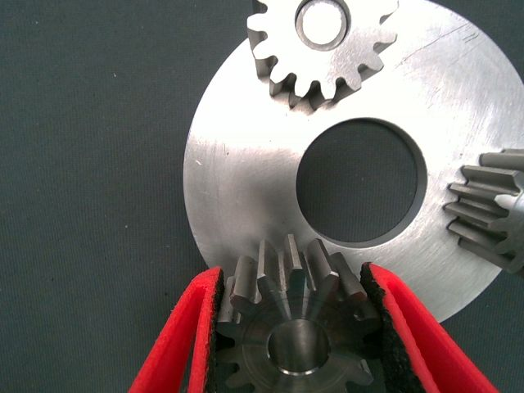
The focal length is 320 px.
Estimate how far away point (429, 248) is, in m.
0.126
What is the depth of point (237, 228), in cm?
12.4
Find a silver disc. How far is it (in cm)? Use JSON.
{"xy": [446, 89], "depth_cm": 11.5}
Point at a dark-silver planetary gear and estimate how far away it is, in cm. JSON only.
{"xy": [297, 314], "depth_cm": 7.9}
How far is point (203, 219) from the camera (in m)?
0.123
